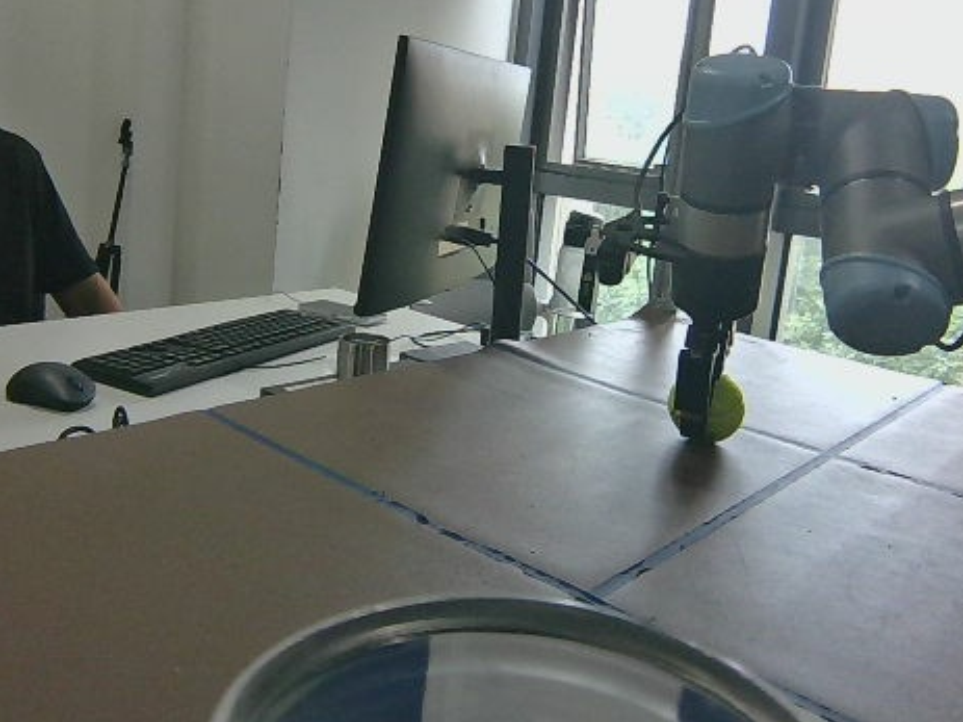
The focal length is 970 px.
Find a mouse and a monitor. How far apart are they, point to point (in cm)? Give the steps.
Mouse: pixel (40, 383), depth ≈ 110.2 cm
Monitor: pixel (456, 107), depth ≈ 120.8 cm
Gap in the image plane ≈ 58.0 cm
Depth gap = 120.8 − 110.2 = 10.6 cm
Total distance = √(gap in the image plane² + depth gap²) = √(58.0² + 10.6²) = 59.0 cm
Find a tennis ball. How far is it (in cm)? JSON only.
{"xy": [729, 402], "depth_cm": 85.7}
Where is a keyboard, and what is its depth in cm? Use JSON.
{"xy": [157, 367], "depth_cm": 122.3}
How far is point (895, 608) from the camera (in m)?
0.600
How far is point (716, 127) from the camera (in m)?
0.694
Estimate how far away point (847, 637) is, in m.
0.560
